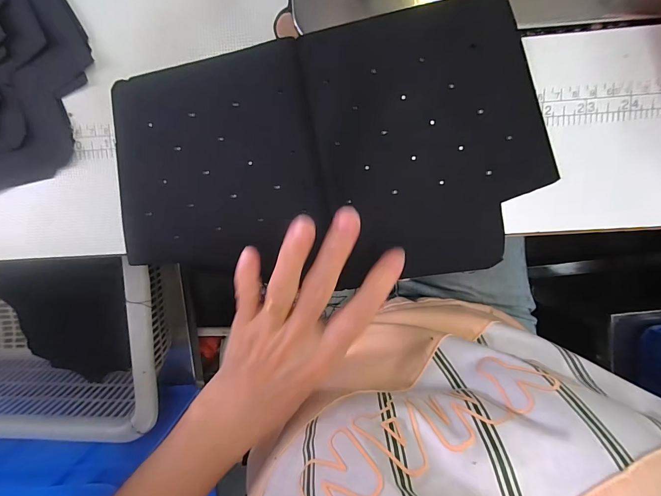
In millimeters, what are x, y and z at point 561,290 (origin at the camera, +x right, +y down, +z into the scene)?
(647, 117, 951)

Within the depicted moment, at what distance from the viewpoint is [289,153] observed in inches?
8.32

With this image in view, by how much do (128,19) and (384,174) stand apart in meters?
0.192

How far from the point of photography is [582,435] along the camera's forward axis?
169 mm

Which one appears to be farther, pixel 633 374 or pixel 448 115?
pixel 633 374

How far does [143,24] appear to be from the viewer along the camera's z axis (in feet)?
0.663

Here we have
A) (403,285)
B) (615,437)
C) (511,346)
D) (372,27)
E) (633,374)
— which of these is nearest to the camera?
(615,437)

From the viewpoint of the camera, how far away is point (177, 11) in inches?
7.96

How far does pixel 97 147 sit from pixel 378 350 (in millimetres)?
262

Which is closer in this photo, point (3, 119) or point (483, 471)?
point (483, 471)

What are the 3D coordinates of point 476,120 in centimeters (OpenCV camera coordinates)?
(9.1, -8.1, 20.9)

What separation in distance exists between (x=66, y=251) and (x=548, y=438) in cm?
31.3

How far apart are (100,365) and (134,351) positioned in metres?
0.156

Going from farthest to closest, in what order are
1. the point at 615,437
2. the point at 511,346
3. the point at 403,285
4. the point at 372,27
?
the point at 403,285 > the point at 511,346 > the point at 372,27 > the point at 615,437

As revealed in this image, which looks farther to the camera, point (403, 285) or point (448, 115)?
point (403, 285)

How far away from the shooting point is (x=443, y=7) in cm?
19.8

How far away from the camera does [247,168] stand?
21.5 cm

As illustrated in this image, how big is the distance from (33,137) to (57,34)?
2.66 inches

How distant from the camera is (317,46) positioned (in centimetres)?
20.3

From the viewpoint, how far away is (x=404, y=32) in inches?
7.93

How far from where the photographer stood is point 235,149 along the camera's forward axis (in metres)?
0.212

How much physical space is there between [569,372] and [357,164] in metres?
0.210

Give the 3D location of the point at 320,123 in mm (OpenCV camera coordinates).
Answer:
(-7, -80, 209)
